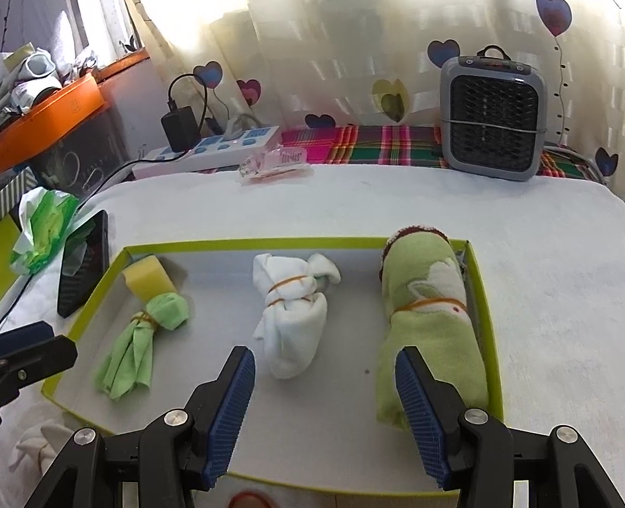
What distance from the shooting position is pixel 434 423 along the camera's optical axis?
0.226 ft

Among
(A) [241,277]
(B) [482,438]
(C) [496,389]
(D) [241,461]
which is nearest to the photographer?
(B) [482,438]

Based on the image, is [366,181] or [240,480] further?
[366,181]

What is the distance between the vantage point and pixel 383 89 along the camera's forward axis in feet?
1.37

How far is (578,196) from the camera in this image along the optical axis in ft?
0.85

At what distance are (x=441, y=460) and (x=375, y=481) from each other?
9.0 centimetres

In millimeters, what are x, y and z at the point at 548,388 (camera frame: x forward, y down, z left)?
(140, 76, -138)

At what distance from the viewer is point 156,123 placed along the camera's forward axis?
1.805ft

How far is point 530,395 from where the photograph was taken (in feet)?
0.46

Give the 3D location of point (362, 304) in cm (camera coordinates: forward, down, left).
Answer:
(20.5, 3.2, -3.2)

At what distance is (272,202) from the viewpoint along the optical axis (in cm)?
32.3

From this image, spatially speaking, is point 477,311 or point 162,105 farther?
point 162,105

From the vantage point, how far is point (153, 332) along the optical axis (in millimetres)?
204

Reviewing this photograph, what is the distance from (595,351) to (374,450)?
0.522ft

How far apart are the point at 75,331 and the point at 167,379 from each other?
8.9 centimetres

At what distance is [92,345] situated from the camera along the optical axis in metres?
0.21

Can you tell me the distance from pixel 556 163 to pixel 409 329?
37.5 centimetres

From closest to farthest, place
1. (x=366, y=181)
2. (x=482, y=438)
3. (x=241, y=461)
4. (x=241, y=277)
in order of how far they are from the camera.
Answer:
(x=482, y=438) → (x=241, y=461) → (x=241, y=277) → (x=366, y=181)

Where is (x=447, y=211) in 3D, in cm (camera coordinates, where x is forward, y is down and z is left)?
(27.3, -3.9, -12.1)

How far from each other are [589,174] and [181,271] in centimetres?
50.4

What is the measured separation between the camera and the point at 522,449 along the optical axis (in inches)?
2.21

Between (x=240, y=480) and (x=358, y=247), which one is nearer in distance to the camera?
(x=240, y=480)

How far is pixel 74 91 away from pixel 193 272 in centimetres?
47.2
